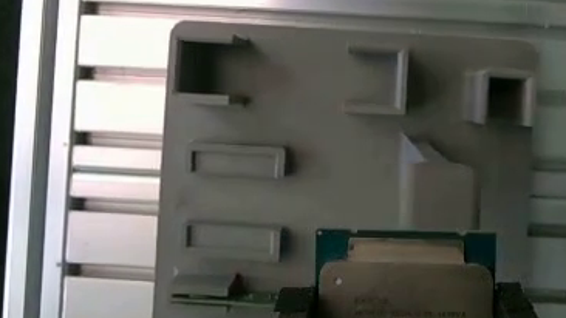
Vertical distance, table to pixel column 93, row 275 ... 0.000 meters
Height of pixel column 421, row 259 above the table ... 0.219 meters
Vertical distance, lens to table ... 0.372 meters
